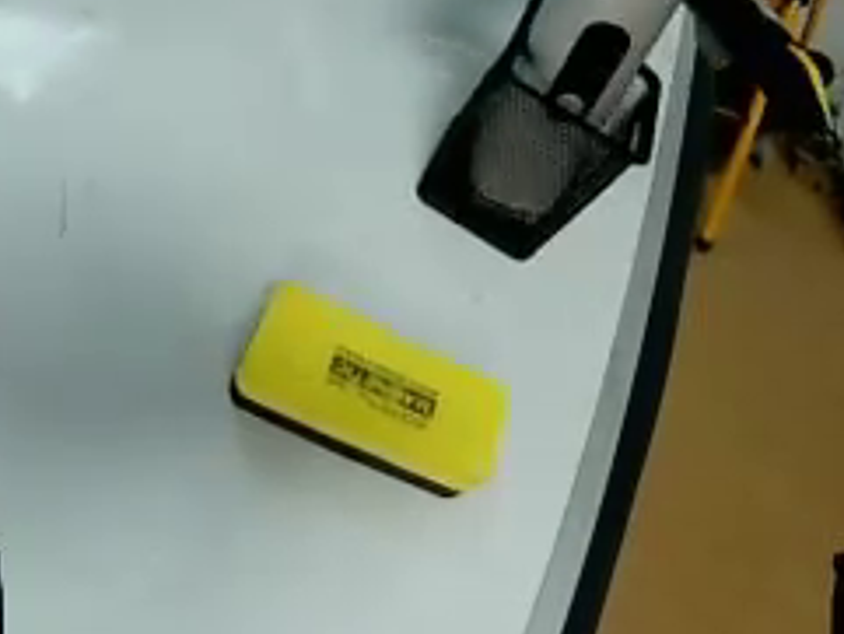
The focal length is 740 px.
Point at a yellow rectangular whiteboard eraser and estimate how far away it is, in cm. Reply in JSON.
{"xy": [323, 373], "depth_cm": 27.9}
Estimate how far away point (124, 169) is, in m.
0.32
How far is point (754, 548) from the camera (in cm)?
136.4
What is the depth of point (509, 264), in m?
0.38
